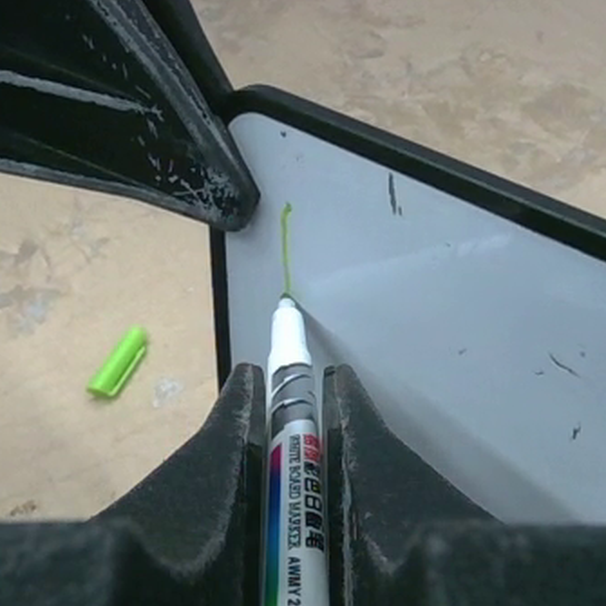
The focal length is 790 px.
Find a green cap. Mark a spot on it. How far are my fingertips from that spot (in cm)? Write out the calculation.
Where the fingertips would meet: at (295, 438), depth ≈ 14.8 cm
Green cap: at (107, 382), depth ≈ 40.4 cm
Forward = object depth - fingertip depth = 40.4 - 14.8 = 25.6 cm
Right of the fingertips ≈ -10.0 cm
Down from the fingertips ≈ 1.7 cm
Distance = sqrt(forward^2 + right^2 + down^2) = sqrt(25.6^2 + (-10.0)^2 + 1.7^2) = 27.5 cm
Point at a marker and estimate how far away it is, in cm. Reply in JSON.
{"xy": [293, 458], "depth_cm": 11.5}
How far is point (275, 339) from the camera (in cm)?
17.4
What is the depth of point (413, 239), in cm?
17.0
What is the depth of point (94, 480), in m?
0.379
